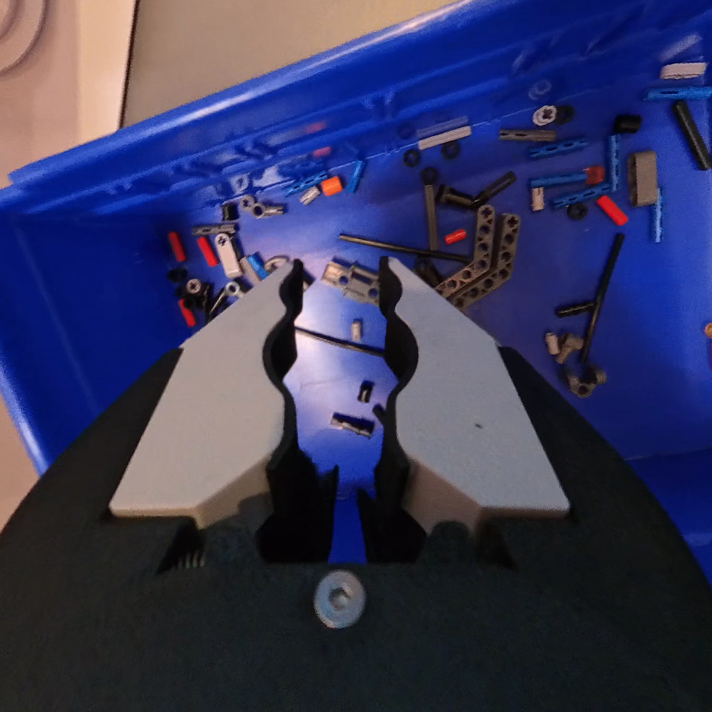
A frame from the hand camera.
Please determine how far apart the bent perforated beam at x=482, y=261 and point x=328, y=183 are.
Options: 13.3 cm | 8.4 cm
8.4 cm
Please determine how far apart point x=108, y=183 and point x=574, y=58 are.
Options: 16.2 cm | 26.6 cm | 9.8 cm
16.2 cm
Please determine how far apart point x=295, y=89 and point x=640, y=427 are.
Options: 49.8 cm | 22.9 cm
22.9 cm
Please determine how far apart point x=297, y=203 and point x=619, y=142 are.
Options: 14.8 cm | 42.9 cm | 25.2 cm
14.8 cm
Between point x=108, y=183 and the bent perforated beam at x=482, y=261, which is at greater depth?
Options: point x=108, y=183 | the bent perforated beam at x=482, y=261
the bent perforated beam at x=482, y=261
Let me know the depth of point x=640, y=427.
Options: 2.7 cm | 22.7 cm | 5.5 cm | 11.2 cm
22.7 cm
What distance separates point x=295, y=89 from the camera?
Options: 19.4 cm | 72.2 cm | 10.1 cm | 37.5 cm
10.1 cm
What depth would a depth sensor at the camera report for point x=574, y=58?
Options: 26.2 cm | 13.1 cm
13.1 cm
